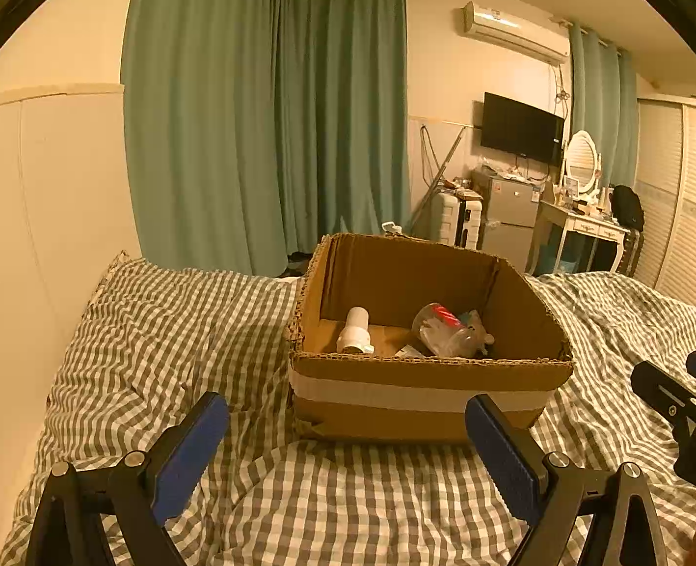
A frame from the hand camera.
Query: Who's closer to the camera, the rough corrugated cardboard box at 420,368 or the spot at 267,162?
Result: The rough corrugated cardboard box at 420,368
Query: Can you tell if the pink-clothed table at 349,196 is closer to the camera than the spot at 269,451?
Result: Not in the image
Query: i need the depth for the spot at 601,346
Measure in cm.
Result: 39.8 centimeters
